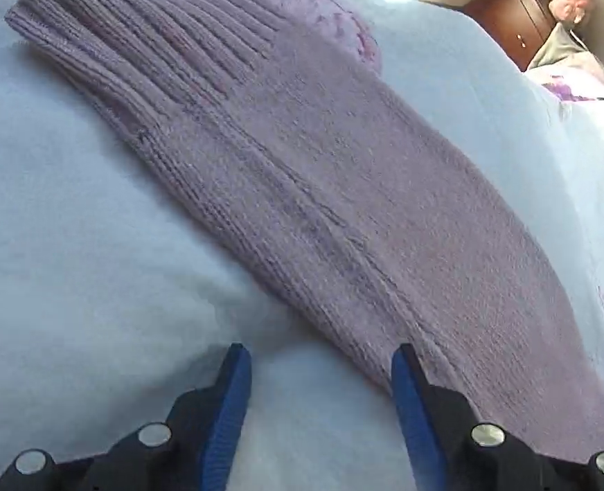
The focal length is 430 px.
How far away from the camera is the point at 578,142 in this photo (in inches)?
24.44

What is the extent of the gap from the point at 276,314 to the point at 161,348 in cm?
3.8

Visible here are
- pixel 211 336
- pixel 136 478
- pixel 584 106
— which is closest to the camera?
pixel 136 478

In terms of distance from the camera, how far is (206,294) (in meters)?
0.125

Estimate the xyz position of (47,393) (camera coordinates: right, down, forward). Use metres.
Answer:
(-0.069, 0.039, 0.094)

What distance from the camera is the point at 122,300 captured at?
115mm

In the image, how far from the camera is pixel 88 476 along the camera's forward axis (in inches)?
2.59

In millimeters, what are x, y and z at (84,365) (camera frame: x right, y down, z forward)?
(-60, 32, 102)

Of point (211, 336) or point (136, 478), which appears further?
point (211, 336)

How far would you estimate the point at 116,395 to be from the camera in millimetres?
103

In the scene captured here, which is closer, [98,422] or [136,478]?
[136,478]

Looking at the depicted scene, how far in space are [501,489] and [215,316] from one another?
0.300 feet

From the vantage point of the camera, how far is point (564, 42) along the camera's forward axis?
1042mm

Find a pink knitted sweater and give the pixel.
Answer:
(318,185)

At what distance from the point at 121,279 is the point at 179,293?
1.8 centimetres

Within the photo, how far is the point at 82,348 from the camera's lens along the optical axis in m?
0.103

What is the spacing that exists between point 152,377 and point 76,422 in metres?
0.026

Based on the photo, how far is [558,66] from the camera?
85.3 cm
